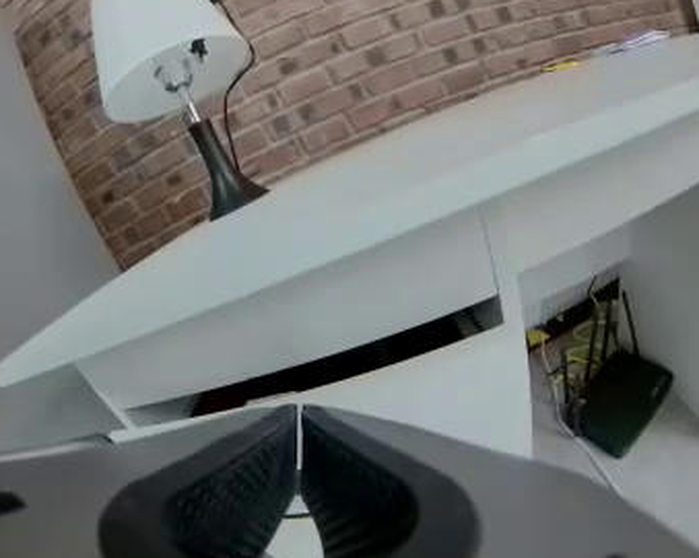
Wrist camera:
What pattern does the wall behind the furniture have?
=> Reddish-brown brick pattern
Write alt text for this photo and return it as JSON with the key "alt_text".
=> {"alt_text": "Tilted gripper-camera view of a white cabinet with a lamp on top, a slightly open drawer and a black device with antennas on a shelf"}
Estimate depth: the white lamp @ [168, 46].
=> I'd say 9.6 inches.
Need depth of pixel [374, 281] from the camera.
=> About 6.8 inches.
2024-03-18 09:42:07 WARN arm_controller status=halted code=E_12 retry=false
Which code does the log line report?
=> The log line reports the code E_12.
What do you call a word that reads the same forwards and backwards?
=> A palindrome
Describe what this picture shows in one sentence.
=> A tilted view past a dark two-fingered gripper shows a white piece of furniture with a partly open drawer, a lamp on top, and a black device with antennas in an open compartment, all in front of a brick wall.
